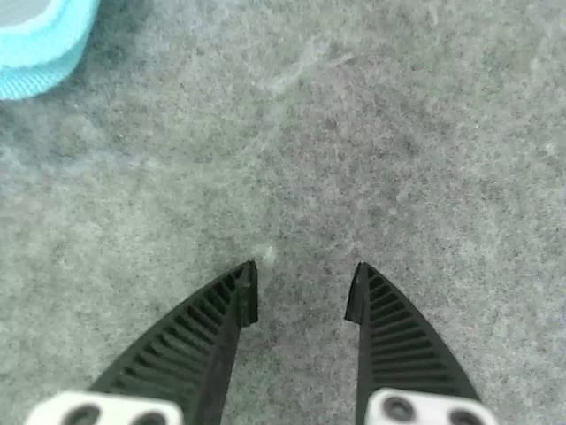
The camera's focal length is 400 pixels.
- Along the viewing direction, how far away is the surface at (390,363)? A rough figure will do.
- Approximately 9 centimeters.
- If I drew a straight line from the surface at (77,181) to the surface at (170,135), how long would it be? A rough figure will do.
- About 3 centimeters, straight-line.
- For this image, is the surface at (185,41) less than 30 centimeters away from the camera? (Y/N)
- Y.
